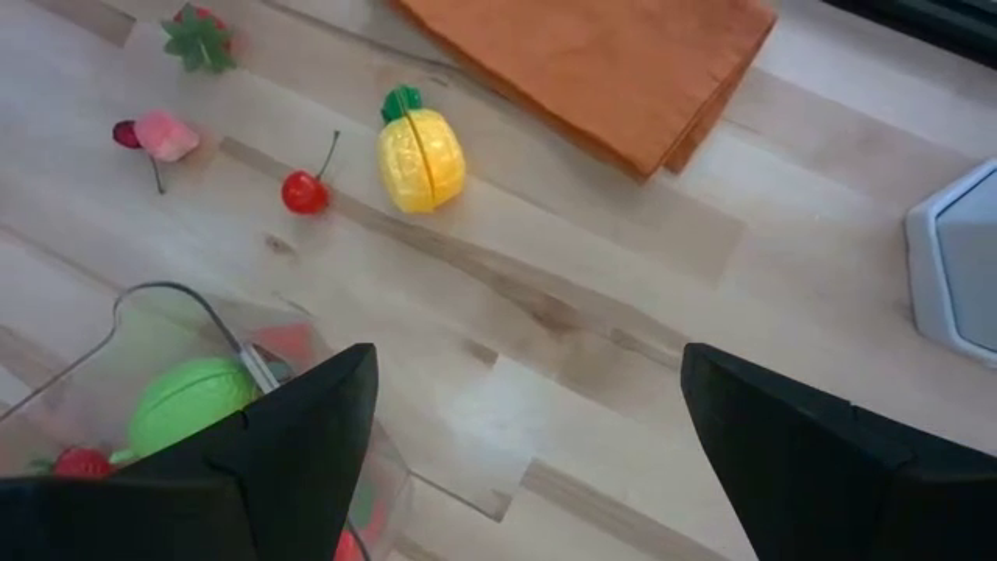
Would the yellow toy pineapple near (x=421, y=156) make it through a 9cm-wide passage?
yes
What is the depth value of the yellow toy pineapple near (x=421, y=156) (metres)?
0.270m
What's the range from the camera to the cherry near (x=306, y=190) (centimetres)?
30.1cm
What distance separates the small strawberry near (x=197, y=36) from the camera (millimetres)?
307mm
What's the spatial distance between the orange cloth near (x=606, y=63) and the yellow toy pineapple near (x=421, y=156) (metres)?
0.124m
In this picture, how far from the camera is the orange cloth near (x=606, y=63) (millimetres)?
296mm
